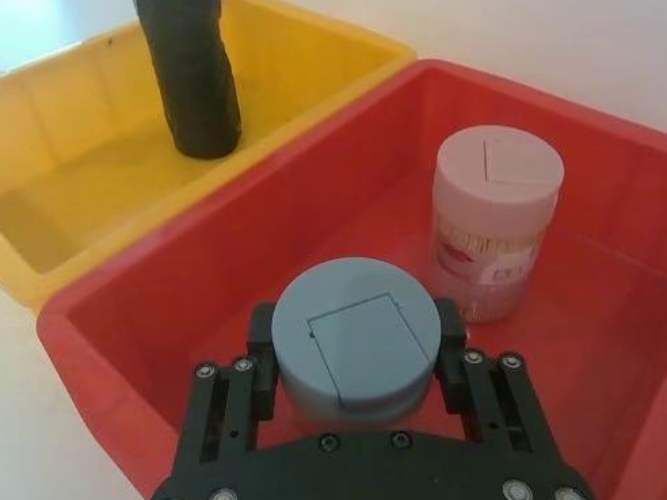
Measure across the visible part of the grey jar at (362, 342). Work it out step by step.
Physical size ≈ 4.8 cm
Opposite edges: (273, 342), (439, 342)
Apparent size = 439 − 273 = 166 px
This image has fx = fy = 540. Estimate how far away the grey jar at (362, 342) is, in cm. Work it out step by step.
Distance from the camera = focal length × physical size ÷ apparent size = 540 × 4.8 ÷ 166 = 15.6 cm
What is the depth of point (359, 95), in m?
0.28
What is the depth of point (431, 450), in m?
0.11
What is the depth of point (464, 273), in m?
0.23
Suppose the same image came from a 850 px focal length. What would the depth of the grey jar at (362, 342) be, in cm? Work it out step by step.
Distance from the camera = focal length × physical size ÷ apparent size = 850 × 4.8 ÷ 166 = 24.6 cm
